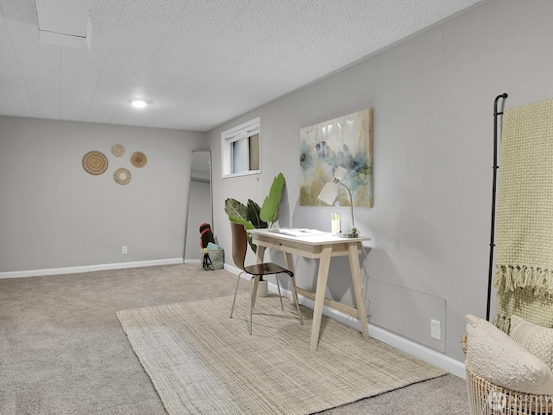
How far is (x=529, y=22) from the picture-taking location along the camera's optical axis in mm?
1999

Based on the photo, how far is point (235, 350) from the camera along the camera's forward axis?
8.92 feet

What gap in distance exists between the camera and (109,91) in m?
3.97

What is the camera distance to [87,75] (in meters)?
3.43

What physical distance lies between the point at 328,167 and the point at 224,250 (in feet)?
9.22

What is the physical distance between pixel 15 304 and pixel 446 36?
444 centimetres

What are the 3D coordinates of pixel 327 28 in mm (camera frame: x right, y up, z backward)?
(323, 1146, -2502)

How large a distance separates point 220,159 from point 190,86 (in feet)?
7.01

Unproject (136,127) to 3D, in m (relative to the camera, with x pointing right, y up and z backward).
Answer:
(-2.15, 1.22, -5.91)

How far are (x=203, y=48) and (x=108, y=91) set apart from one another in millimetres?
1664

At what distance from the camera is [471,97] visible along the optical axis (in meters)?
2.28

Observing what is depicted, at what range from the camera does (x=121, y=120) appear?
542 cm

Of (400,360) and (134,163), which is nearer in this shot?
(400,360)

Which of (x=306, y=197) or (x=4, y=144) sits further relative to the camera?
(x=4, y=144)

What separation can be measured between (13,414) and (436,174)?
2.69 m

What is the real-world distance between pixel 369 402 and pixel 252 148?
3.70m

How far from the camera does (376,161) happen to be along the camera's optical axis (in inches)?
116

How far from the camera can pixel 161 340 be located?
2906 mm

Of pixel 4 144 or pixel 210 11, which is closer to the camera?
pixel 210 11

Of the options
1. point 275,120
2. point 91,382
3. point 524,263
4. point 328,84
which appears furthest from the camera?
point 275,120

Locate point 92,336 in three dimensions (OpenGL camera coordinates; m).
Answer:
(-1.43, -1.00, -2.99)

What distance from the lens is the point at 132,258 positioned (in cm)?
594

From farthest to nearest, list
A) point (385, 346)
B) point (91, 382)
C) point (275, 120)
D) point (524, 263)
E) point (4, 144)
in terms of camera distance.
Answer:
point (4, 144) → point (275, 120) → point (385, 346) → point (91, 382) → point (524, 263)
